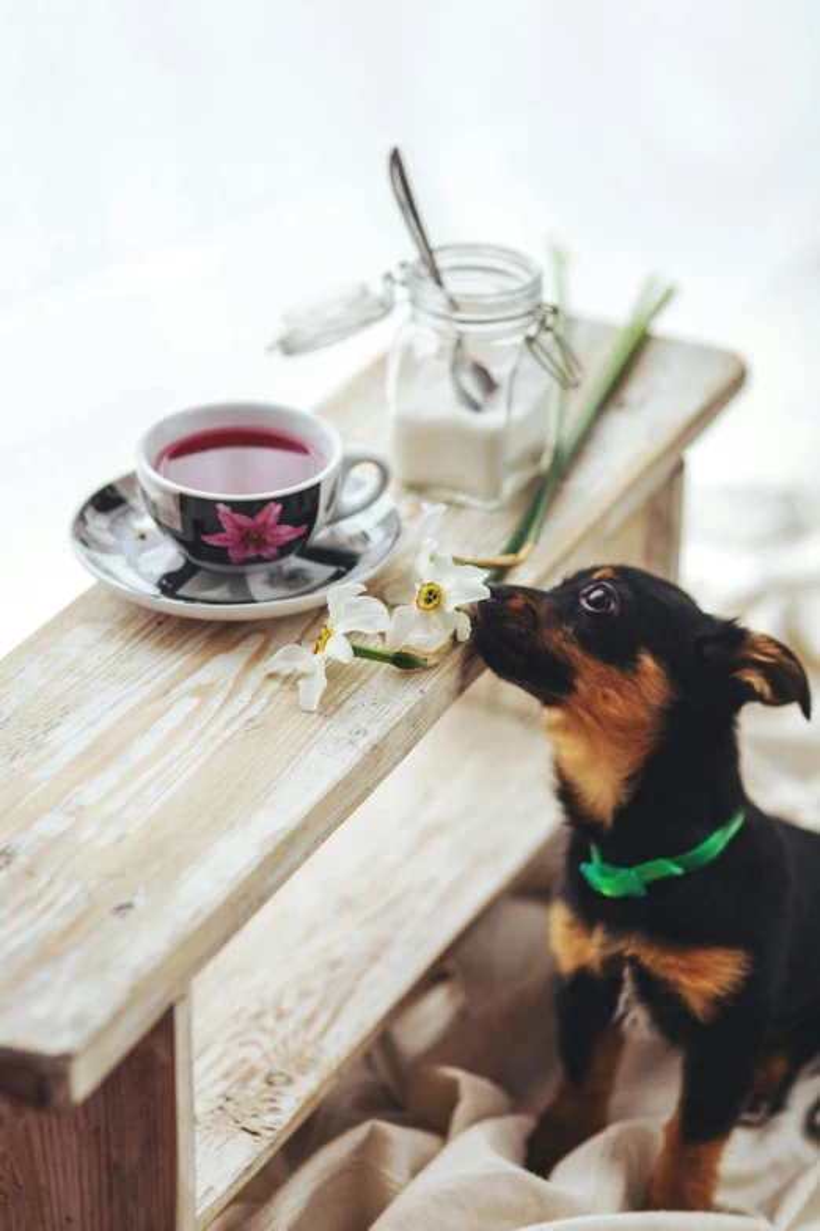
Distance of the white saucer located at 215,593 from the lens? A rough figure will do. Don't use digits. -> Ninety-five centimetres.
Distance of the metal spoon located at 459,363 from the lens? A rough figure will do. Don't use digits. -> One hundred three centimetres.
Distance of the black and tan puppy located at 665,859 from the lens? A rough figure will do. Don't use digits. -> Ninety-five centimetres.
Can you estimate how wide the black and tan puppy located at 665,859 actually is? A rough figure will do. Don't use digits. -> Eleven centimetres.
